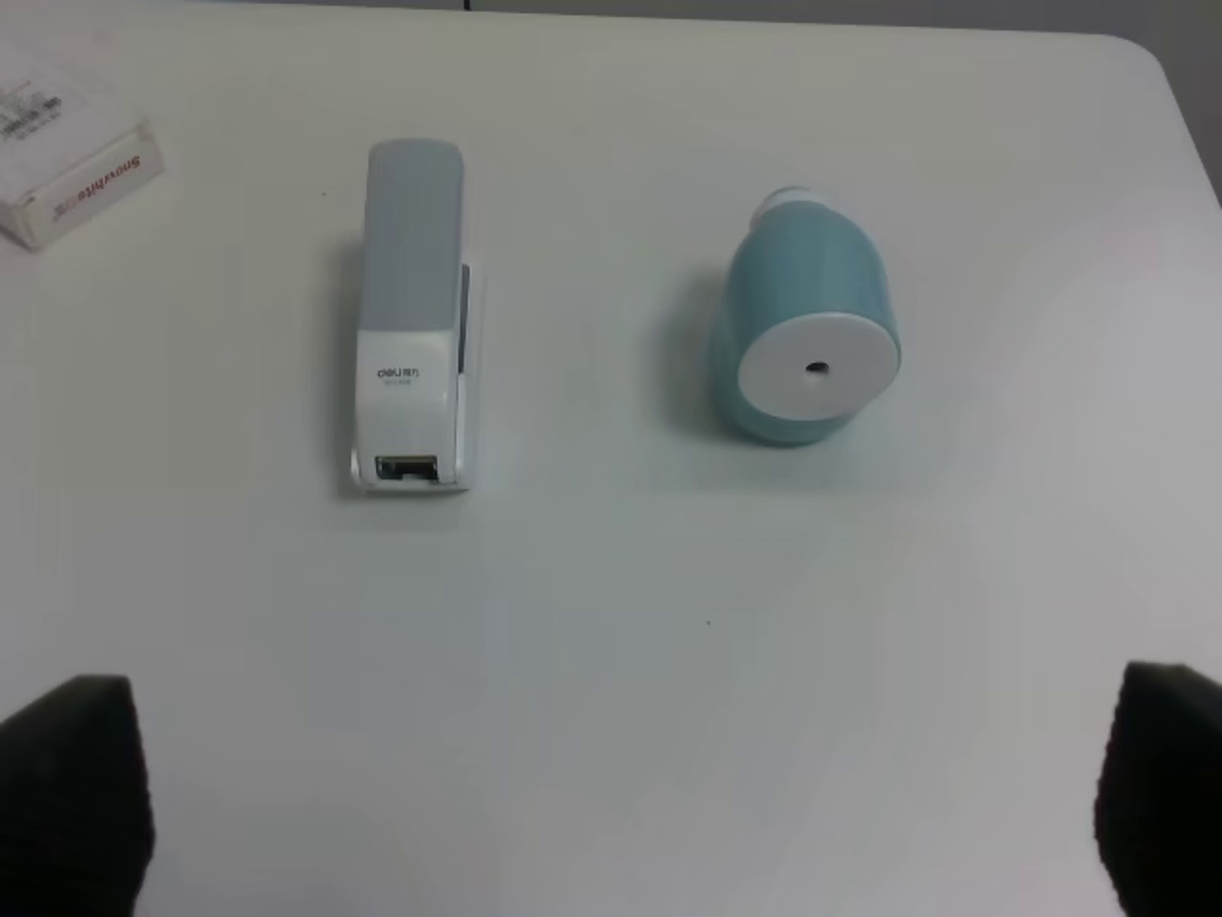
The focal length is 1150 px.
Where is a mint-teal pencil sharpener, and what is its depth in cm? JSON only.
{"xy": [806, 342], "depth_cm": 41.0}
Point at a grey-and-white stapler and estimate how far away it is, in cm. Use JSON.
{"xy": [415, 342], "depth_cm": 42.7}
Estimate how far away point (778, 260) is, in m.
0.418
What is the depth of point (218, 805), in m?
0.381
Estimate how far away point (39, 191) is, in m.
0.514
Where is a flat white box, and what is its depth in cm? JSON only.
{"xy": [67, 155], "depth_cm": 52.6}
